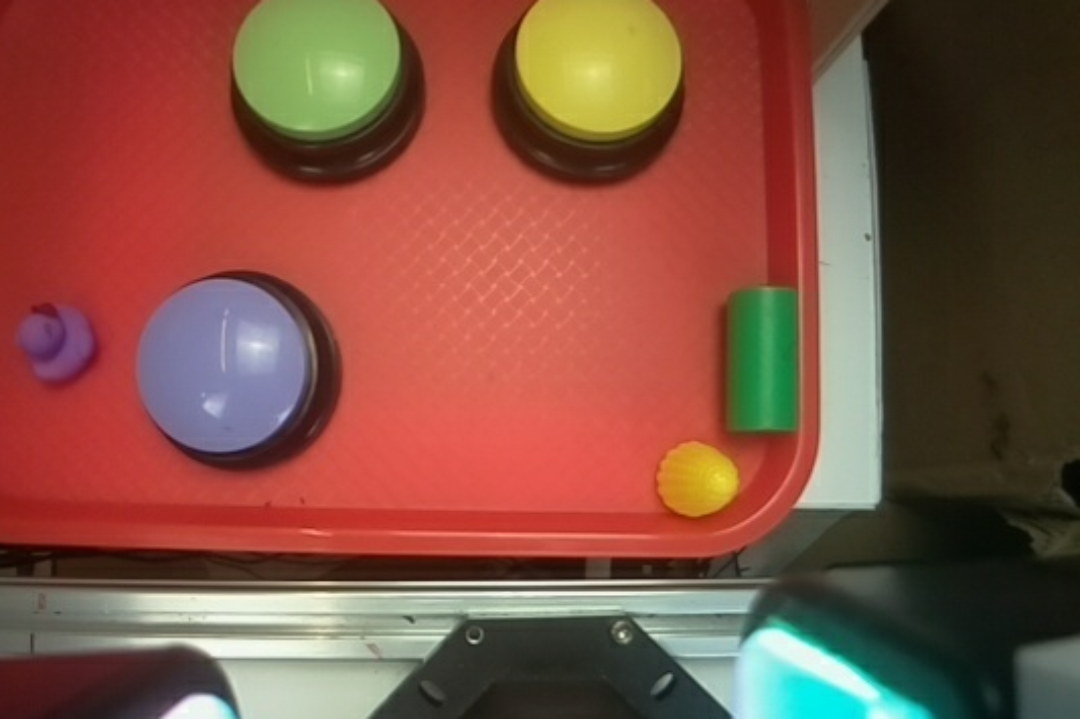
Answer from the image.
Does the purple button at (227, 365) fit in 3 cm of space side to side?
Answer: No
